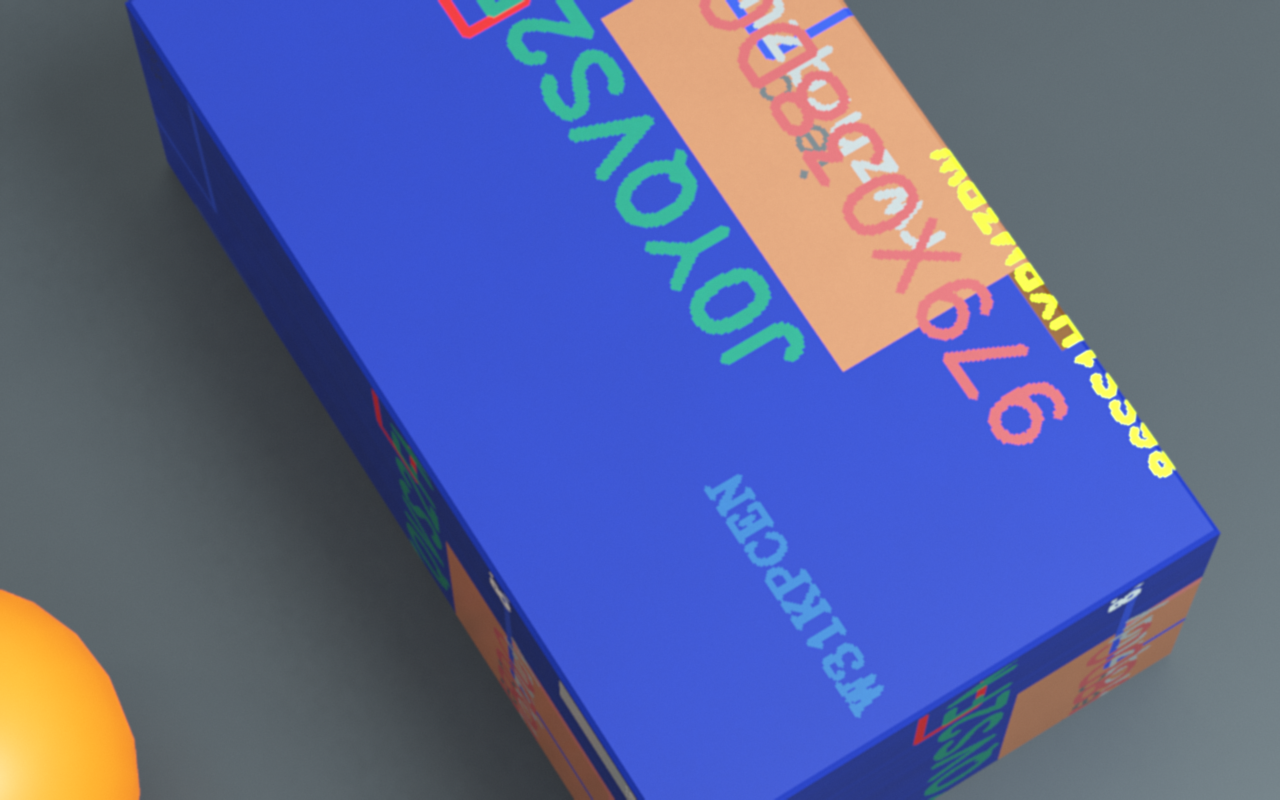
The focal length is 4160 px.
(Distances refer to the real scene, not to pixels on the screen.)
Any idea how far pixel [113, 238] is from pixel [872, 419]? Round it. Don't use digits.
fifteen centimetres
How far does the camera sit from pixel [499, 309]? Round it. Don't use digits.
sixty-one centimetres
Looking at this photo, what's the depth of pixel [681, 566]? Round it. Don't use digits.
sixty centimetres
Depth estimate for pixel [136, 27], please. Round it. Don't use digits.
sixty-three centimetres
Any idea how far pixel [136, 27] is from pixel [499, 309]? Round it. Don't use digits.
seven centimetres
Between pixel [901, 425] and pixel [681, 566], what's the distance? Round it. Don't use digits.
four centimetres
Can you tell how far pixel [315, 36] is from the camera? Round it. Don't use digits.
sixty-three centimetres
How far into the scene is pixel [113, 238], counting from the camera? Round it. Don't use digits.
sixty-eight centimetres
